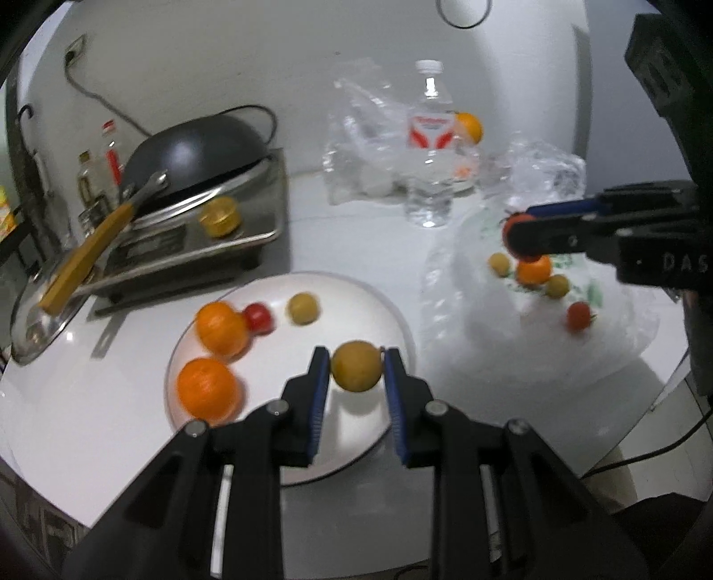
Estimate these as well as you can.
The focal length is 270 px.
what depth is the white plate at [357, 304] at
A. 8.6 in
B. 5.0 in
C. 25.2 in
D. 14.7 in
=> A.
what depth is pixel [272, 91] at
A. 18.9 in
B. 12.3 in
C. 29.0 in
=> A.
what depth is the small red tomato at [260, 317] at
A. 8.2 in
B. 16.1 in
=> A.
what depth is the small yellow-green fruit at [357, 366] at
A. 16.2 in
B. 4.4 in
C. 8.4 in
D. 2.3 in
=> B.
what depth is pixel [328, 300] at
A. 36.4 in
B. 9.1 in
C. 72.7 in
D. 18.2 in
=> B.
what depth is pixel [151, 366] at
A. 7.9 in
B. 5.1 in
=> A.
